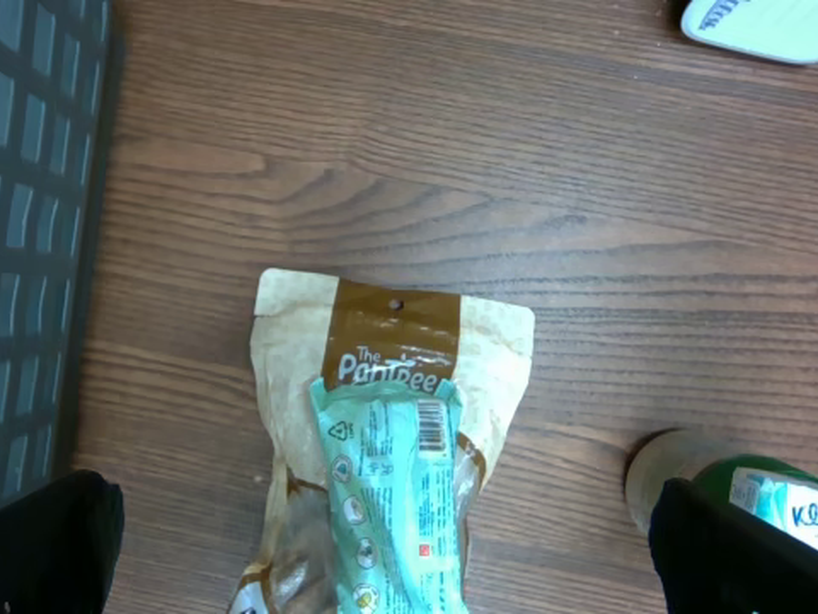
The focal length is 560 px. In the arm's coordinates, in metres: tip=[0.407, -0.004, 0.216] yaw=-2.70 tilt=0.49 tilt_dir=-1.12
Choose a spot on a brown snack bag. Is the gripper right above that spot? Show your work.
Brown snack bag: pixel (350, 333)
Going straight down, the gripper lands at: (379, 389)
Gap right in the picture ≈ -0.016 m
Gap up in the picture ≈ 0.027 m
Picture right, in the arm's axes = (cos(yaw), sin(yaw)) = (cos(-2.70), sin(-2.70)) = (-0.904, -0.427)
Picture up, in the arm's axes = (-sin(yaw), cos(yaw)) = (0.427, -0.904)
Move = gap right × picture right + gap up × picture up = -0.016 × (-0.904, -0.427) + 0.027 × (0.427, -0.904) = (0.026, -0.018) m
Target = tip + move = (0.407, -0.004) + (0.026, -0.018) = (0.433, -0.022) m
Distance to move = √(0.026² + (-0.018)²) = 0.032 m
Lined up (within 0.02 m)? 0.032 ≥ 0.02, so no
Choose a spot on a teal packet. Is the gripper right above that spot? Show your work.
Teal packet: pixel (387, 425)
Going straight down, the gripper lands at: (379, 389)
Gap right in the picture ≈ 0.004 m
Gap up in the picture ≈ -0.016 m
Picture right, in the arm's axes = (cos(yaw), sin(yaw)) = (cos(-2.70), sin(-2.70)) = (-0.904, -0.427)
Picture up, in the arm's axes = (-sin(yaw), cos(yaw)) = (0.427, -0.904)
Move = gap right × picture right + gap up × picture up = 0.004 × (-0.904, -0.427) + (-0.016) × (0.427, -0.904) = (-0.010, 0.013) m
Target = tip + move = (0.407, -0.004) + (-0.010, 0.013) = (0.397, 0.009) m
Distance to move = √((-0.010)² + 0.013²) = 0.016 m
Lined up (within 0.02 m)? 0.016 < 0.02, so yes
